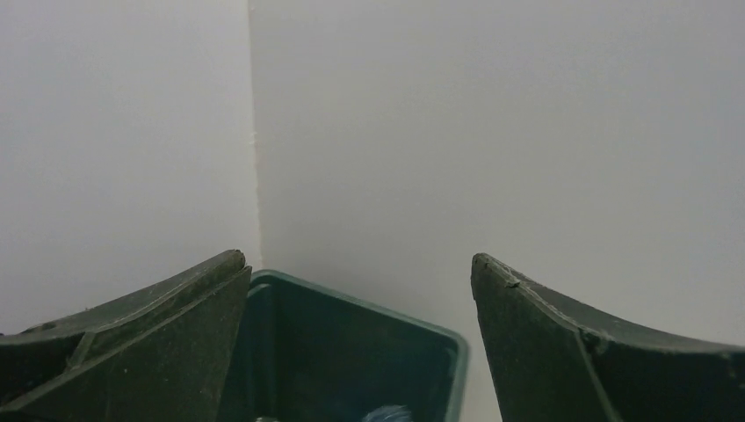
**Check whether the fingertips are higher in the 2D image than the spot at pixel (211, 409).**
yes

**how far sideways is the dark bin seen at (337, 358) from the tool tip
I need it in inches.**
1.4 inches left

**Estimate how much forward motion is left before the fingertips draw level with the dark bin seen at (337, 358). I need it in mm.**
roughly 75 millimetres

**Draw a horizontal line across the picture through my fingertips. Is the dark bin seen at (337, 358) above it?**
no

